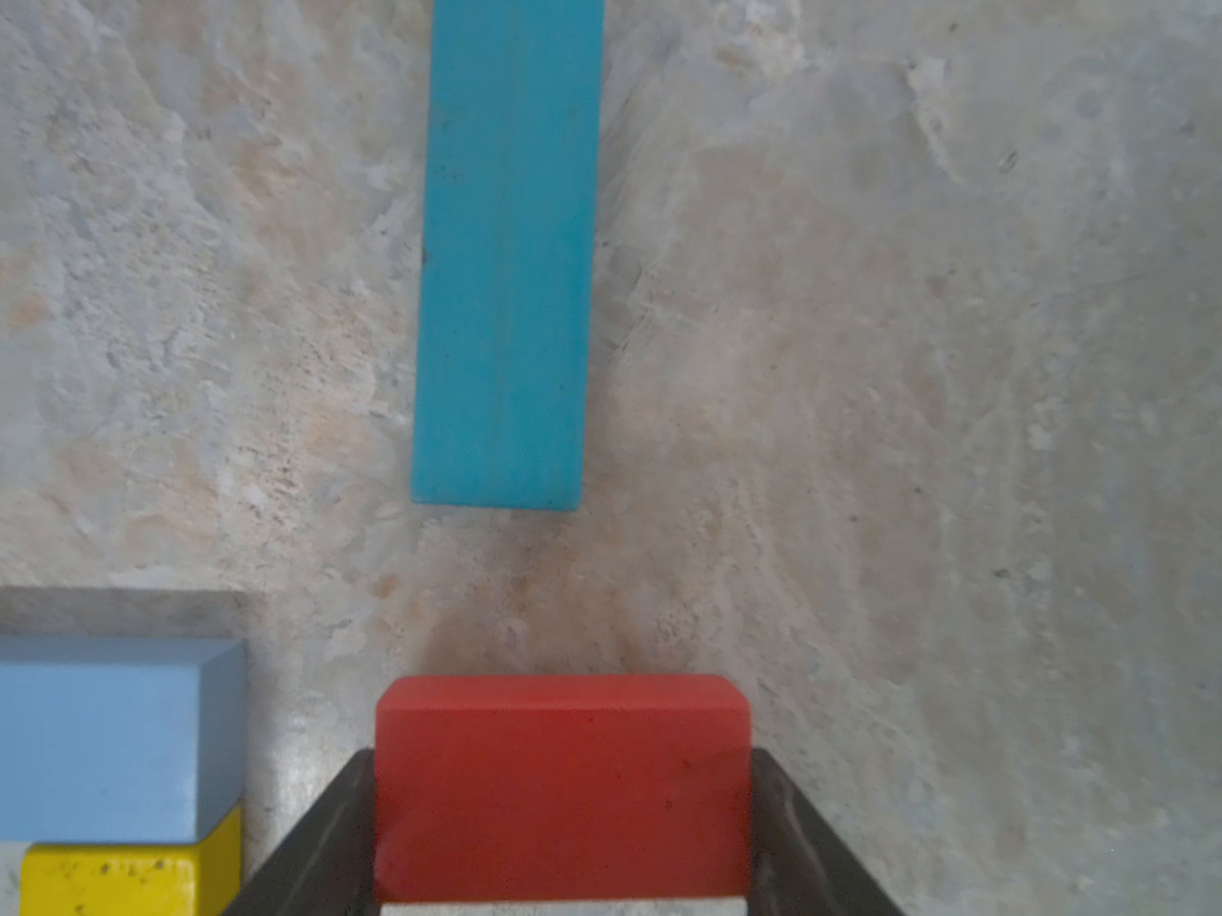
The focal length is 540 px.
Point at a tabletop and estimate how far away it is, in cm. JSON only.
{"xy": [977, 374], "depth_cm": 11.0}
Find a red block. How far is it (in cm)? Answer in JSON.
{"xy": [561, 786], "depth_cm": 8.4}
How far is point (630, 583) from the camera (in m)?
0.11
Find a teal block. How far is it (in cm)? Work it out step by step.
Location: (505, 246)
Edge pixels: (423, 226), (593, 234)
Span in pixels = sqrt((593 - 423)**2 + (234 - 226)**2) = 170 px
Actual span ~ 2.9 cm
Distance from the camera = focal length * actual span / span in pixels = 540 * 2.9 / 170 = 9.2 cm
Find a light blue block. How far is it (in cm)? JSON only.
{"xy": [21, 738], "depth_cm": 9.0}
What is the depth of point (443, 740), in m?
0.08
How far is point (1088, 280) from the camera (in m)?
0.11
